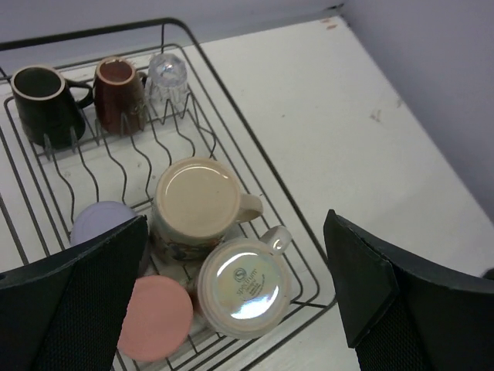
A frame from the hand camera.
Would moving the dish rack at (105, 166) left or right bring it to the horizontal centre of the image?
Right.

gripper needs to avoid the black mug at (49, 110) — move left or right?
Right.

If the camera-carrying gripper advances 150 mm, do the fingertips travel past the point even with the dish rack at (105, 166)? (yes/no)
No.

In the camera image, is the black mug at (49, 110) up or down from the dish rack at (105, 166)?
Up.

In the camera image, which side of the gripper is the brown mug at (119, 88) on: left or right?
Left.

As seen in the frame, should the brown mug at (119, 88) be carried up or down to reach the dish rack at (105, 166)?
Down.

If the gripper moves 260 mm straight forward, do its fingertips overshoot the position level with the black mug at (49, 110)? (yes/no)
Yes.

